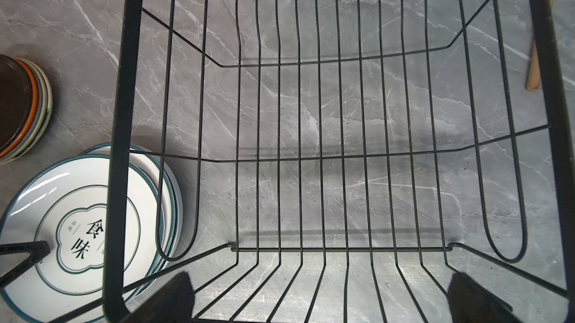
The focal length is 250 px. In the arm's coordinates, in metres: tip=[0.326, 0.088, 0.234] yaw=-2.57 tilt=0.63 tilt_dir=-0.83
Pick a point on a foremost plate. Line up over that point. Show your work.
Foremost plate: at (56, 210)
Where the gripper would land: (344, 215)
Error right in the image ≈ -0.379 m
Error up in the image ≈ 0.006 m
Image right, in the arm's axes = (cos(yaw), sin(yaw)) = (cos(-2.57), sin(-2.57)) = (-0.841, -0.541)
Image up, in the arm's axes = (-sin(yaw), cos(yaw)) = (0.541, -0.841)
Move = error right * image right + error up * image up = -0.379 * (-0.841, -0.541) + 0.006 * (0.541, -0.841) = (0.322, 0.200) m
New position = tip + move = (0.326, 0.088) + (0.322, 0.200) = (0.648, 0.288) m
Length of the move = sqrt(0.322^2 + 0.200^2) = 0.379 m
Lined up before the move (within 0.02 m)? 0.379 >= 0.02, so no
